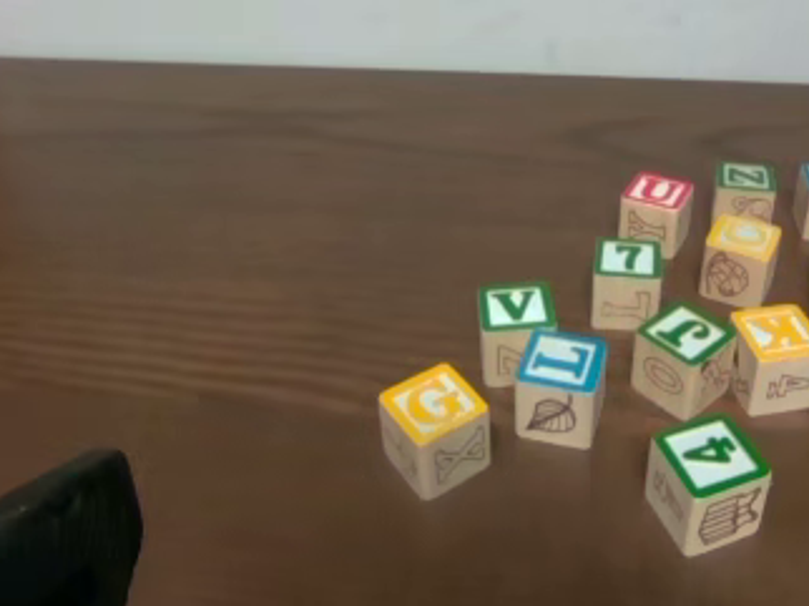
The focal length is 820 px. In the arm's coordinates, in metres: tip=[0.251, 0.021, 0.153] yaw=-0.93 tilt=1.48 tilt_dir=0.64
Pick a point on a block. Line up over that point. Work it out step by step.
Block: at (707, 484)
Where the gripper would land: below the picture
Gap right in the picture ≈ 0.060 m
Gap up in the picture ≈ 0.114 m
Picture right, in the arm's axes = (cos(yaw), sin(yaw)) = (cos(-0.93), sin(-0.93)) = (0.598, -0.802)
Picture up, in the arm's axes = (-sin(yaw), cos(yaw)) = (0.802, 0.598)
Move = gap right * picture right + gap up * picture up = 0.060 * (0.598, -0.802) + 0.114 * (0.802, 0.598) = (0.127, 0.020) m
Goal = tip + move = (0.251, 0.021) + (0.127, 0.020) = (0.378, 0.041) m
Length of the move = sqrt(0.127^2 + 0.020^2) = 0.129 m
Lined up before moving (within 0.02 m)? 0.129 >= 0.02, so no
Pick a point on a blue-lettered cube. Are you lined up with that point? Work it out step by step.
Blue-lettered cube: at (566, 358)
Where the gripper would land: below the picture
Gap right in the picture ≈ 0.017 m
Gap up in the picture ≈ 0.172 m
Picture right, in the arm's axes = (cos(yaw), sin(yaw)) = (cos(-0.93), sin(-0.93)) = (0.598, -0.802)
Picture up, in the arm's axes = (-sin(yaw), cos(yaw)) = (0.802, 0.598)
Move = gap right * picture right + gap up * picture up = 0.017 * (0.598, -0.802) + 0.172 * (0.802, 0.598) = (0.148, 0.089) m
Goal = tip + move = (0.251, 0.021) + (0.148, 0.089) = (0.399, 0.110) m
Length of the move = sqrt(0.148^2 + 0.089^2) = 0.173 m
Lined up (within 0.02 m)? 0.173 >= 0.02, so no
